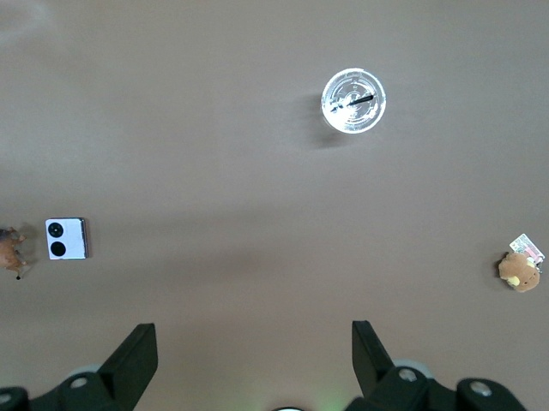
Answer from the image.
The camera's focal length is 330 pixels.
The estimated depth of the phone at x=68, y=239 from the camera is 676mm.
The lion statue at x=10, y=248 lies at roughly 676mm from the camera.
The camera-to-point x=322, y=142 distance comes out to 652mm.
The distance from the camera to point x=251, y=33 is 624mm.
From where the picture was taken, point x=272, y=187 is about 667mm away.
